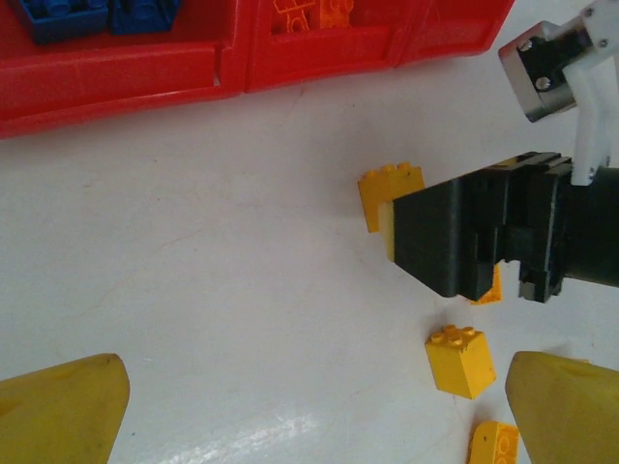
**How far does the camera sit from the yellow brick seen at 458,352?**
26.4 cm.

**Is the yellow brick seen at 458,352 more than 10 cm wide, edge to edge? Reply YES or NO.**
NO.

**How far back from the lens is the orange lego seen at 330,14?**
24.6 cm.

